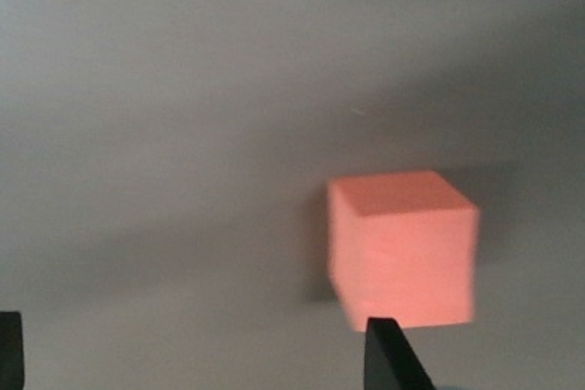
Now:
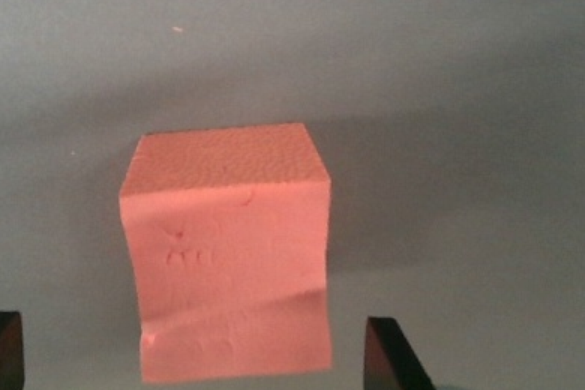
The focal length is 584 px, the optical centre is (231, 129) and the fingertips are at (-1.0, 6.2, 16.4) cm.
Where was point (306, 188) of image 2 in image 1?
[463, 213]
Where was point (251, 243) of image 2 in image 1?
[429, 247]
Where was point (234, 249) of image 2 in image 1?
[420, 251]
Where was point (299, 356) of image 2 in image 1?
[452, 313]
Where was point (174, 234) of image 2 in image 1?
[388, 243]
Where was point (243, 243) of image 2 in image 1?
[425, 247]
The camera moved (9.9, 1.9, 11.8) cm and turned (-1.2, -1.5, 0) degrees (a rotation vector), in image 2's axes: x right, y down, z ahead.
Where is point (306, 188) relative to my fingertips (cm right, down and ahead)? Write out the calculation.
Same point in image 1: (463, 213)
Lens distortion: small
Without the rotation = (463, 213) rotated by (1.2, 1.5, 0) degrees = (480, 201)
Shift in x = 480 - 306 = 174 px
Pixels from centre = 480 - 231 = 249 px
Depth = (focal length × move right - pixels from centre × move ahead) / shift = (584 × 9.9 - 249 × 11.8) / 174 = (5781.6 - 2938.2) / 174 = 2843.4 / 174 = 16.3 cm
Right of the camera = (x - centre x) × depth / focal length = (306 - 231) × 16.3 / 584 = 2.1 cm
Down from the camera = (y - centre y) × depth / focal length = (188 - 129) × 16.3 / 584 = 1.6 cm
Offset = (right, down, depth) - fingertips = (2.1, 1.6, 16.3) - (-1.0, 6.2, 16.4) = (3.1, -4.6, -0.1) cm
Is that point where the fingertips would close? no
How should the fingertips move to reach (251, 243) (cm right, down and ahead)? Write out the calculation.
Same point in image 1: (429, 247)
Lens distortion: small
Without the rotation = (429, 247) rotated by (1.2, 1.5, 0) degrees = (445, 235)
Shift in x = 445 - 251 = 194 px
Pixels from centre = 445 - 231 = 214 px
Depth = (focal length × move right - pixels from centre × move ahead) / shift = (584 × 9.9 - 214 × 11.8) / 194 = (5781.6 - 2525.2) / 194 = 3256.4 / 194 = 16.8 cm
Right of the camera = (x - centre x) × depth / focal length = (251 - 231) × 16.8 / 584 = 0.6 cm
Down from the camera = (y - centre y) × depth / focal length = (243 - 129) × 16.8 / 584 = 3.3 cm
Offset = (right, down, depth) - fingertips = (0.6, 3.3, 16.8) - (-1.0, 6.2, 16.4) = (1.6, -2.9, 0.4) cm
Is that point where the fingertips would close? no
